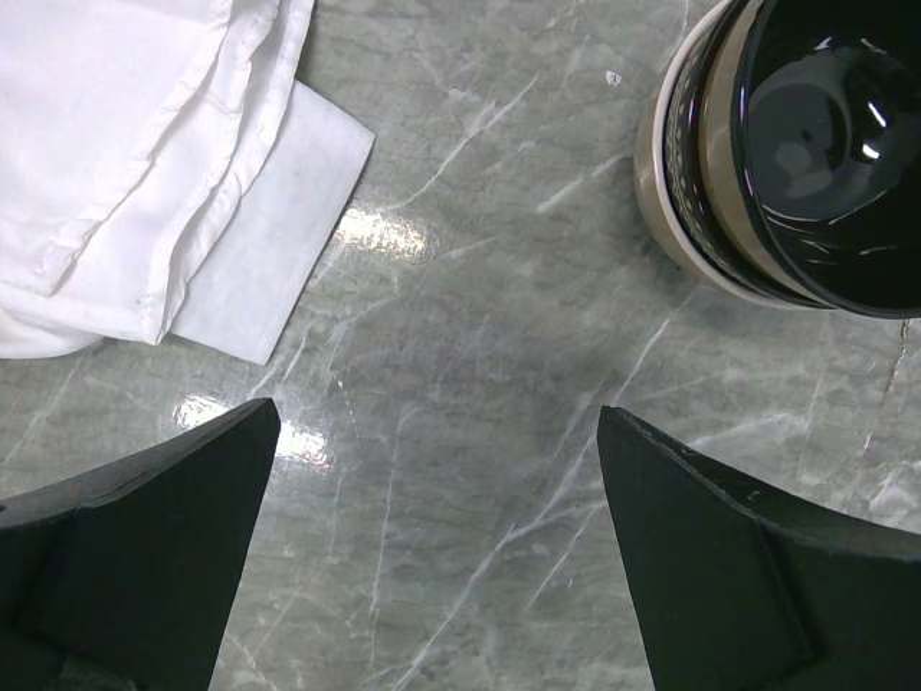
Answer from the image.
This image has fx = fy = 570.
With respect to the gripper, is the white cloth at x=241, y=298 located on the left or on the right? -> Left
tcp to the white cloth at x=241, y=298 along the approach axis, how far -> 7.7 cm
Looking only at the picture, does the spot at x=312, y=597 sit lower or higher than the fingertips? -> Lower
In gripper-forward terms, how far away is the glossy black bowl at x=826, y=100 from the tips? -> 10.3 cm
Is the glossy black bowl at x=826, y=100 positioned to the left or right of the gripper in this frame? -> Right
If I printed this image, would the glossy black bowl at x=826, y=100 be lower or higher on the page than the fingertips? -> Higher
